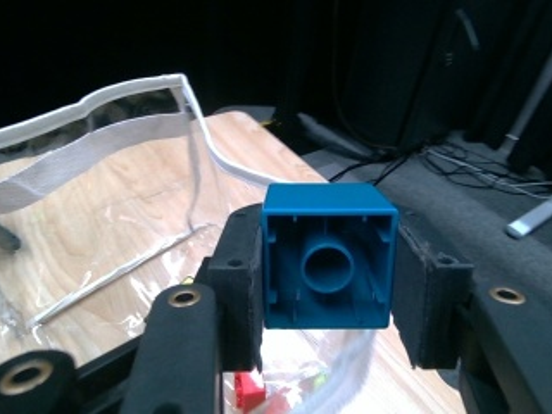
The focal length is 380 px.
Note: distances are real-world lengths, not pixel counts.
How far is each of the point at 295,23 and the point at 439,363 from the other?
155.7cm

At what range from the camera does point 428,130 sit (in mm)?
1790

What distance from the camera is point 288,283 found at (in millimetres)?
92

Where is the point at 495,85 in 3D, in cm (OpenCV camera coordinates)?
(111.8, -61.8, 184.9)

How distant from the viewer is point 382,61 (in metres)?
1.507

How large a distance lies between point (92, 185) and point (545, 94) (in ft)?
6.317

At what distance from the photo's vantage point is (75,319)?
1.200 feet

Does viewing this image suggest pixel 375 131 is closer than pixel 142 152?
No

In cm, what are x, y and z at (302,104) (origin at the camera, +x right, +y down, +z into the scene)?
(12.9, -48.8, 178.3)

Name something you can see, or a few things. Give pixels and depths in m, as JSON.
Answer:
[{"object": "blue brick", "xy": [328, 257], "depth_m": 0.094}, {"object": "bag", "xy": [66, 140], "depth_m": 0.281}]

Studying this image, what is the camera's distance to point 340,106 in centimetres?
173.0

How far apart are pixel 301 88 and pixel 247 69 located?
10.18 inches

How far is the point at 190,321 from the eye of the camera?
61mm

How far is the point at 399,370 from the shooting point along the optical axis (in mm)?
358

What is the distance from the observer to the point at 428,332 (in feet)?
0.232

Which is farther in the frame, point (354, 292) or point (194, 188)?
point (194, 188)

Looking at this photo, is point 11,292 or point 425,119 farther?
point 425,119

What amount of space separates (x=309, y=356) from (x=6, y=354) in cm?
27.0
